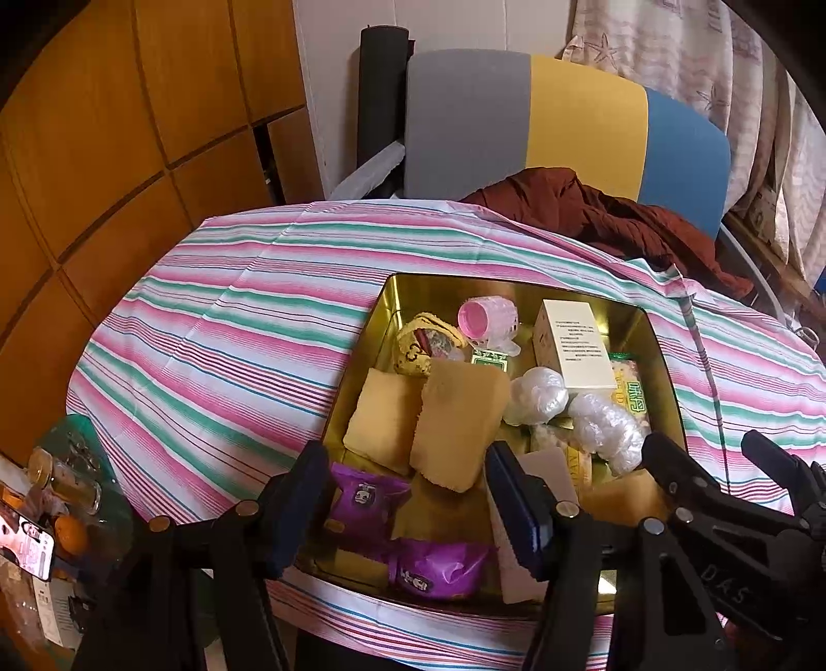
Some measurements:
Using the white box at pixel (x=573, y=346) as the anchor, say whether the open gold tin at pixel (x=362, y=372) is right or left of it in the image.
left
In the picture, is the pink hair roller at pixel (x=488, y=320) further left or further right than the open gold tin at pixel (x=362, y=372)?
right
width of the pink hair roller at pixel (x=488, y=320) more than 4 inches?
No
